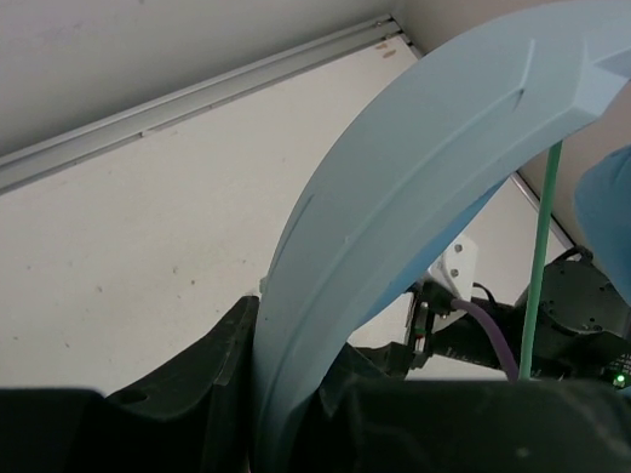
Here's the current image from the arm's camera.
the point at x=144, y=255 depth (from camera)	0.567 m
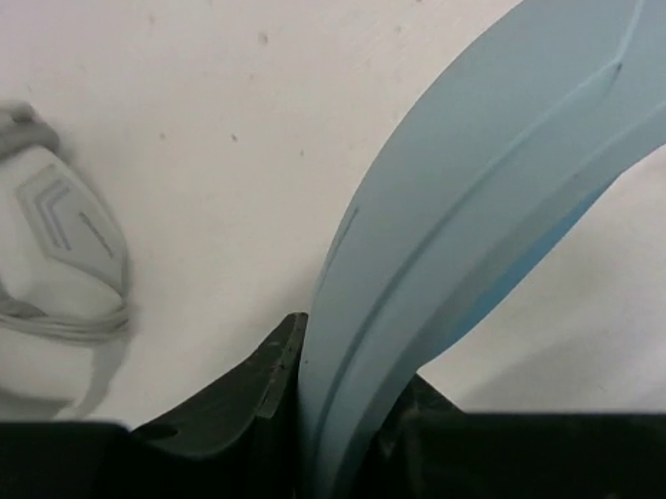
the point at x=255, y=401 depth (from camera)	0.089 m
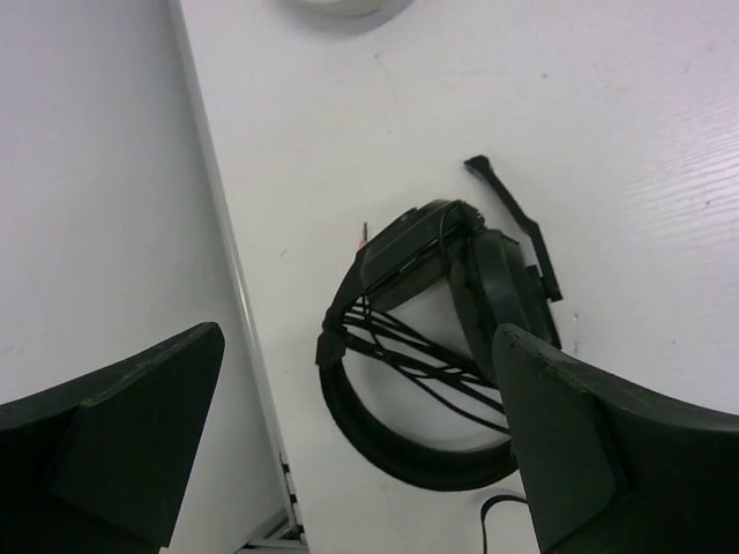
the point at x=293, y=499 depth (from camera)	0.440 m
